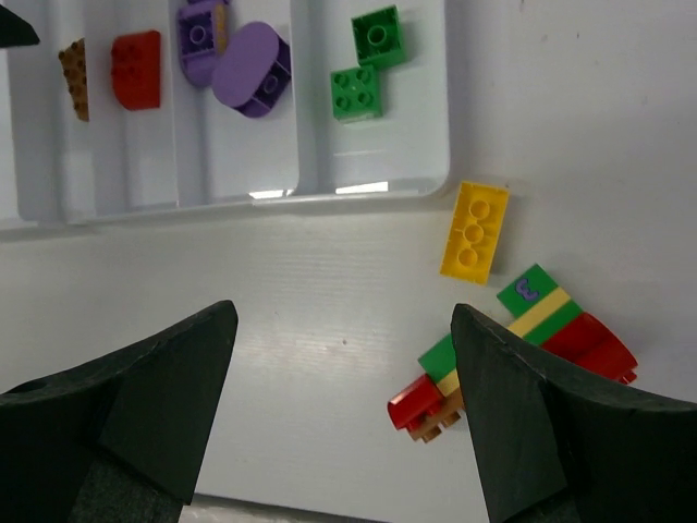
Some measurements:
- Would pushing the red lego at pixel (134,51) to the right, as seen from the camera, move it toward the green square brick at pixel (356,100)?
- yes
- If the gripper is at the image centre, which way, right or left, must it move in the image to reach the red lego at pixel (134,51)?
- left
